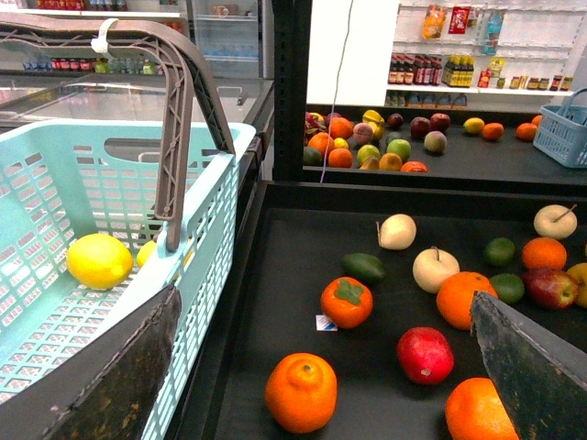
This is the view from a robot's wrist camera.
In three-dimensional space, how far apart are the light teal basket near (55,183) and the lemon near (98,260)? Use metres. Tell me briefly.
Straight line: 0.124 m.
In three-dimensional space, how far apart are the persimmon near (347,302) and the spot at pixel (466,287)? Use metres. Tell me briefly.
Straight line: 0.203 m.
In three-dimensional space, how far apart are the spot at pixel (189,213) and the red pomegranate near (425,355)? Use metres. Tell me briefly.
Straight line: 0.416 m.
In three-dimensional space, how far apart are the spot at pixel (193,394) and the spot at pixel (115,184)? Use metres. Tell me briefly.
Straight line: 0.285 m.
